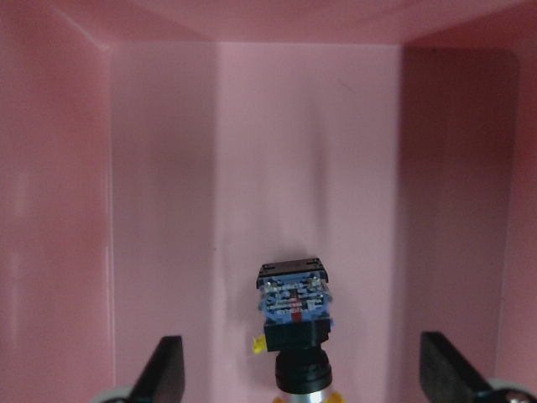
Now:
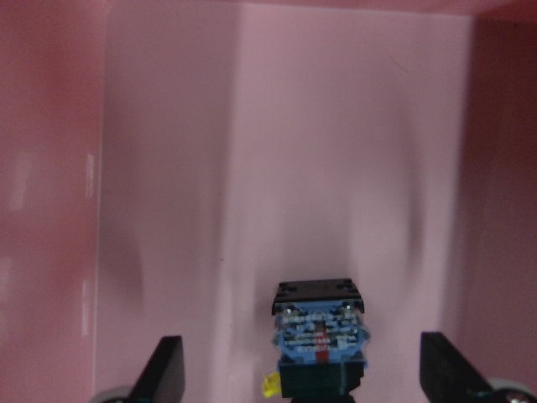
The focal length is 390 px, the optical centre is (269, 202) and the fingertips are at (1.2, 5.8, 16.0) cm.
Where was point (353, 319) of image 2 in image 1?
[319, 286]
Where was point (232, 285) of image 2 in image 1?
[223, 269]
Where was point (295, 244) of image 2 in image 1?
[273, 233]
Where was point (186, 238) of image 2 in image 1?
[184, 233]
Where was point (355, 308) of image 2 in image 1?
[320, 278]
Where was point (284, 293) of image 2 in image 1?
[265, 270]
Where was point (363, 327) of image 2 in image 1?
[327, 292]
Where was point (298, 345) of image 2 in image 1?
[277, 309]
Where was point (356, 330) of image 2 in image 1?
[321, 295]
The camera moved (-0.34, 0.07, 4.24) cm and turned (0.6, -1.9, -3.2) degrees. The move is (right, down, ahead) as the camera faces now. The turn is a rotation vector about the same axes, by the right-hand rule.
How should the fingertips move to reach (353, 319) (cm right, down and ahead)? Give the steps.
Same point in image 1: (319, 286)
Lens distortion: small
Without the rotation = (319, 286) rotated by (-0.6, 1.9, 3.2) degrees = (327, 294)
Disparity in x = 327 - 353 = -26 px
Pixels from centre = 327 - 269 = 58 px
Depth = (focal length * move right - pixels from centre * move ahead) / disparity = (390 * (-0.34) - 58 * 4.24) / (-26) = (-132.6 - 245.92) / (-26) = -378.52 / (-26) = 14.6 cm
Right of the camera = (x - centre x) * depth / focal length = (353 - 269) * 14.6 / 390 = 3.1 cm
Down from the camera = (y - centre y) * depth / focal length = (319 - 202) * 14.6 / 390 = 4.4 cm
Offset = (right, down, depth) - fingertips = (3.1, 4.4, 14.6) - (1.2, 5.8, 16.0) = (1.9, -1.4, -1.4) cm
Is that point where the fingertips would close? maybe
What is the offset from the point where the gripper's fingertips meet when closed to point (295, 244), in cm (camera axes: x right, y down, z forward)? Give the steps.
Same point in image 1: (273, 233)
Lens distortion: small
Without the rotation = (273, 233) rotated by (-0.6, 1.9, 3.2) degrees = (284, 238)
Disparity in x = 284 - 295 = -11 px
Pixels from centre = 284 - 269 = 15 px
Depth = (focal length * move right - pixels from centre * move ahead) / disparity = (390 * (-0.34) - 15 * 4.24) / (-11) = (-132.6 - 63.6) / (-11) = -196.2 / (-11) = 17.8 cm
Right of the camera = (x - centre x) * depth / focal length = (295 - 269) * 17.8 / 390 = 1.2 cm
Down from the camera = (y - centre y) * depth / focal length = (244 - 202) * 17.8 / 390 = 1.9 cm
Offset = (right, down, depth) - fingertips = (1.2, 1.9, 17.8) - (1.2, 5.8, 16.0) = (0.0, -3.9, 1.8) cm
Is that point where the fingertips would close? no
